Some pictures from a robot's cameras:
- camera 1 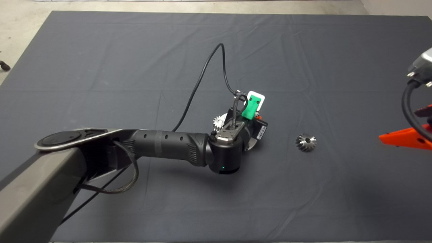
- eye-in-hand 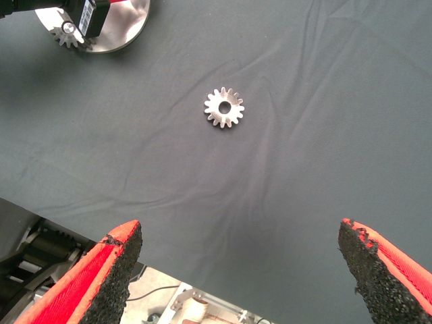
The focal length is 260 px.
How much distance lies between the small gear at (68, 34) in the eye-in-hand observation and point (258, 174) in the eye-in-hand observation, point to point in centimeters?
29.5 centimeters
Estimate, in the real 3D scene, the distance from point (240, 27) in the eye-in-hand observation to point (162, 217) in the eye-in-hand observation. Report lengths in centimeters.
27.7 centimeters
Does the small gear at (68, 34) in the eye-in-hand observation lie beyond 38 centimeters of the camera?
no
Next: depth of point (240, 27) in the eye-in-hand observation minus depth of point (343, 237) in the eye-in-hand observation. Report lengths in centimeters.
24.3 centimeters
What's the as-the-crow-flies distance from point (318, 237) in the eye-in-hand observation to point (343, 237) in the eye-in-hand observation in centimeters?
32.5 centimeters
